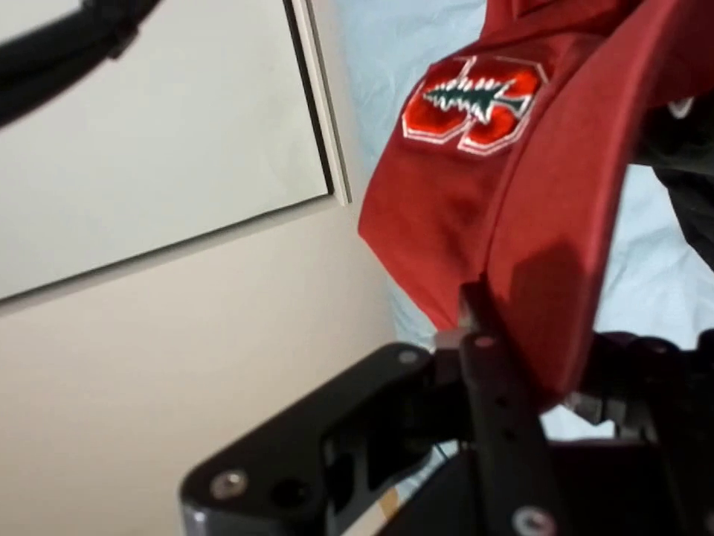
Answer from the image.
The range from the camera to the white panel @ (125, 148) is 59.8 inches.
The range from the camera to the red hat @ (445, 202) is 6.9 inches.
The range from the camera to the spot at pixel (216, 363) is 66.0 inches.
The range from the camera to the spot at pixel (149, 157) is 60.9 inches.
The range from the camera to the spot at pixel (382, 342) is 71.9 inches.
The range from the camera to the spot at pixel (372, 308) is 70.3 inches.
